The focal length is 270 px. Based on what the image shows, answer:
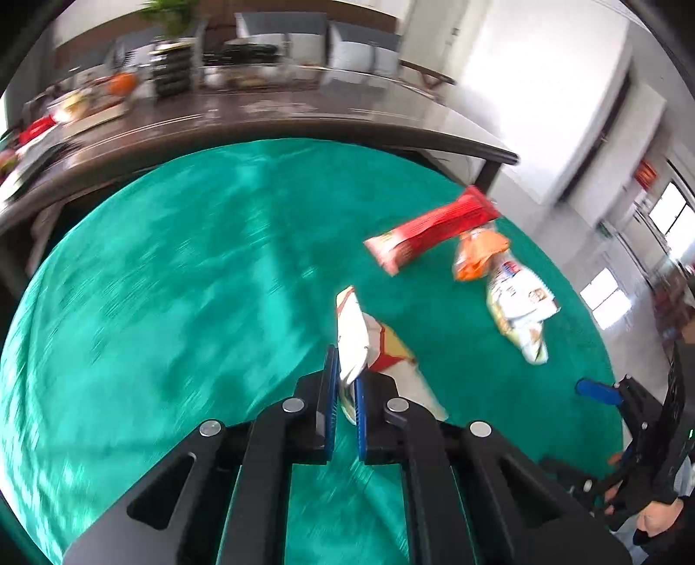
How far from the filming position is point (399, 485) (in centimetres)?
11.6

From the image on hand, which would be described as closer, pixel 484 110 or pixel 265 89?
pixel 265 89

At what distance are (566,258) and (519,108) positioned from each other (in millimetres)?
1412

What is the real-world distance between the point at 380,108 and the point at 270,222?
1.367ft

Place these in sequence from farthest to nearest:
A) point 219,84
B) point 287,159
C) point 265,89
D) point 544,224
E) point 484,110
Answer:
point 484,110
point 544,224
point 265,89
point 219,84
point 287,159

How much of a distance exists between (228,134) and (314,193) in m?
0.158

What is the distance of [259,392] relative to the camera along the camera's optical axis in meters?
0.134

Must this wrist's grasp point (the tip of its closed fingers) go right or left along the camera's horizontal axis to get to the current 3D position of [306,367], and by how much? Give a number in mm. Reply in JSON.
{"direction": "left", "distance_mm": 24}

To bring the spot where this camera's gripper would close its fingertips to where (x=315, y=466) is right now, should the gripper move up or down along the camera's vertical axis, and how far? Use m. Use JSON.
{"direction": "down", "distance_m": 0.056}

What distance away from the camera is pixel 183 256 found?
176 millimetres

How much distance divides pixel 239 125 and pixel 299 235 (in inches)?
8.24

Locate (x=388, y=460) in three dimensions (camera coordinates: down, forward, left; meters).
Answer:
(0.047, 0.062, -0.011)

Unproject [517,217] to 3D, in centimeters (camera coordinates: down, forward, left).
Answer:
(-47.8, 144.1, -111.6)

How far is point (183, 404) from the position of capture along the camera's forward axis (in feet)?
0.384

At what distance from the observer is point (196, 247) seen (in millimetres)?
183

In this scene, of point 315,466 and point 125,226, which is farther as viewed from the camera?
point 125,226

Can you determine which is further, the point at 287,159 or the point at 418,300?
the point at 287,159

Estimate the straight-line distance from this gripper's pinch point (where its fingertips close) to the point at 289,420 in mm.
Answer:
64

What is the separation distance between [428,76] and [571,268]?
1673mm

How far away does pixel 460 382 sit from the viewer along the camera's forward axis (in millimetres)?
165

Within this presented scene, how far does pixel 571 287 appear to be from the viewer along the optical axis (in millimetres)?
288

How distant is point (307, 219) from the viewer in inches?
8.96

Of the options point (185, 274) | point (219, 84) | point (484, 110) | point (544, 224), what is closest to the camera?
point (185, 274)

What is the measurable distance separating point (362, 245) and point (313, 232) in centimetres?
4.3

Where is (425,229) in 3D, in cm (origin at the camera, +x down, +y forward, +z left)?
(-4.9, 20.1, -6.2)

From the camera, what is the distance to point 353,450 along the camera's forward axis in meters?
0.125

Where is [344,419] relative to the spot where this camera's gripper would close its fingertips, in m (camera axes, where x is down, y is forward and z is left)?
(0.036, 0.004, 0.001)
